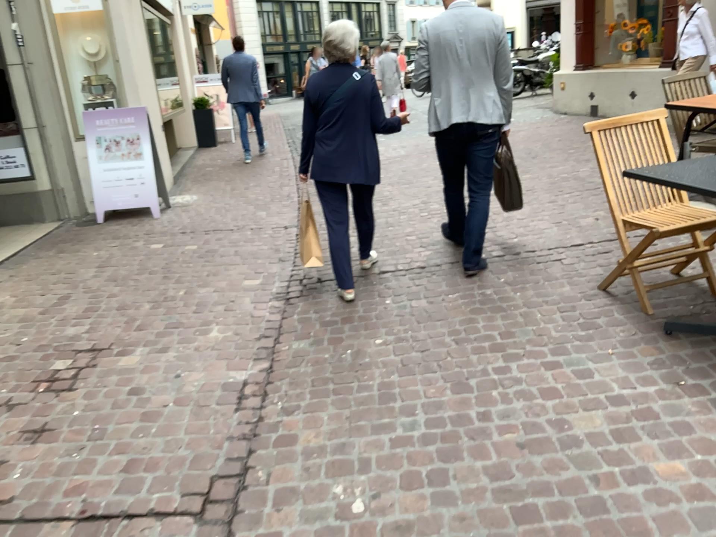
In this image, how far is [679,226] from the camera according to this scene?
2809mm

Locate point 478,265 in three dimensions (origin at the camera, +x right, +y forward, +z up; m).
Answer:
(0.79, 3.72, 0.02)

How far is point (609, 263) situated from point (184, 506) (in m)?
2.76

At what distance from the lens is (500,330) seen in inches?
118

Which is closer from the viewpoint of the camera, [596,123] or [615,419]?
[615,419]

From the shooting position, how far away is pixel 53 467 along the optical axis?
2.34m

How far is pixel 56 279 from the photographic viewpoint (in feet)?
14.5

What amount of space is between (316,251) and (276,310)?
89cm

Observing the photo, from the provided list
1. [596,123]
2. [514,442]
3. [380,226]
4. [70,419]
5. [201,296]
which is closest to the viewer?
[514,442]

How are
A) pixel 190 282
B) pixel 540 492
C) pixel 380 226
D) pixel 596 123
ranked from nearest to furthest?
pixel 540 492
pixel 596 123
pixel 190 282
pixel 380 226

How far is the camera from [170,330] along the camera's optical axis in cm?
348

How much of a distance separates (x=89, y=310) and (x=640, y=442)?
3.23 m

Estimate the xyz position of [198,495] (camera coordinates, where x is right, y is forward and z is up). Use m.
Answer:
(-0.55, 2.13, -0.81)

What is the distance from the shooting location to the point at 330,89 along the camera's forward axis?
11.1 feet

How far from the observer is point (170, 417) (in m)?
2.62

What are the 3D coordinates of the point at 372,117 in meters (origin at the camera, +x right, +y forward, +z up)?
(0.12, 3.50, 0.89)

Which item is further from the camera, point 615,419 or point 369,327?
point 369,327

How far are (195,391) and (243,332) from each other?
626 mm

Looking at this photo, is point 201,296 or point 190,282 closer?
point 201,296

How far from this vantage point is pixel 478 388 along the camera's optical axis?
8.30 ft

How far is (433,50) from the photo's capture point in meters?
3.43

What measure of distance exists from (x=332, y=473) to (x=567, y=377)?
42.4 inches

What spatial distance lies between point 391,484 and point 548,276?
75.8 inches
